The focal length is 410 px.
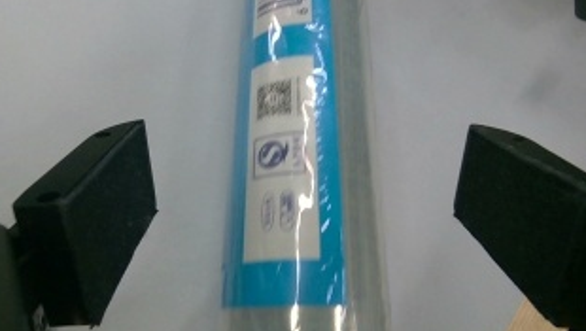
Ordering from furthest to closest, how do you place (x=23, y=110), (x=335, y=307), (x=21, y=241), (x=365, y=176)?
(x=23, y=110) → (x=365, y=176) → (x=335, y=307) → (x=21, y=241)

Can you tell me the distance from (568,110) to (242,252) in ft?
0.669

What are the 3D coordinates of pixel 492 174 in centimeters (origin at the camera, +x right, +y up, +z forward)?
(4.5, -0.2, 9.5)

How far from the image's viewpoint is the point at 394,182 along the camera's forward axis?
20.3cm

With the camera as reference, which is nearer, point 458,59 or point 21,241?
point 21,241

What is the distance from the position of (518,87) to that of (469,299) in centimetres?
12.4

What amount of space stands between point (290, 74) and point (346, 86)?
22mm

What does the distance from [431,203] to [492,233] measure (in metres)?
0.107

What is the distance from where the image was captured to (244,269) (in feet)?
0.440

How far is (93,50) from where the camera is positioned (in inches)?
8.19

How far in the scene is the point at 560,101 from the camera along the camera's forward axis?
23.4 centimetres

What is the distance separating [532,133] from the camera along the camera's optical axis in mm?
223

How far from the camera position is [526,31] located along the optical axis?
25.0 cm

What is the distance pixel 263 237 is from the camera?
13.4cm

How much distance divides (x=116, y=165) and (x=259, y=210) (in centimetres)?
6.0

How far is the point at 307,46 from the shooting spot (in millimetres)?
154

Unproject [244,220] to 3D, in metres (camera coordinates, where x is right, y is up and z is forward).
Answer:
(-0.017, -0.019, 0.139)

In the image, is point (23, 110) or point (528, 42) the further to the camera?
point (528, 42)

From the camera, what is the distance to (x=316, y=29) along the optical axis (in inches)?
6.19

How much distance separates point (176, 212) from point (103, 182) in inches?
4.21

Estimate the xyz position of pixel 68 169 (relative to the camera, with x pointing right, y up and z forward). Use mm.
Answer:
(-43, -1, 77)

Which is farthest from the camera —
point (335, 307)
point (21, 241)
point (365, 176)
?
point (365, 176)

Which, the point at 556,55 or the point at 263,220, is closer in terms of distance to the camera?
the point at 263,220
